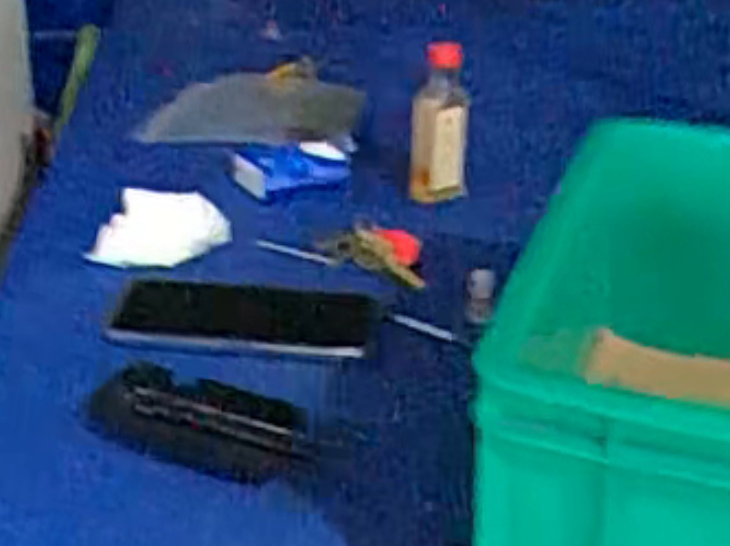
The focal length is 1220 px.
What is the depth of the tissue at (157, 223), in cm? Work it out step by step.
Opposite edges: (98, 228), (231, 228)
Actual size ~ 9.4 cm
Size in pixels = 231 - 98 = 133 px
Distance = focal length * actual size / size in pixels = 1220 * 9.4 / 133 = 86.2 cm
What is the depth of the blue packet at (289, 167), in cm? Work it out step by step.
Opposite edges: (230, 175), (351, 167)
Actual size ~ 9.5 cm
Size in pixels = sqrt((351 - 230)**2 + (175 - 167)**2) = 121 px
Distance = focal length * actual size / size in pixels = 1220 * 9.5 / 121 = 95.8 cm
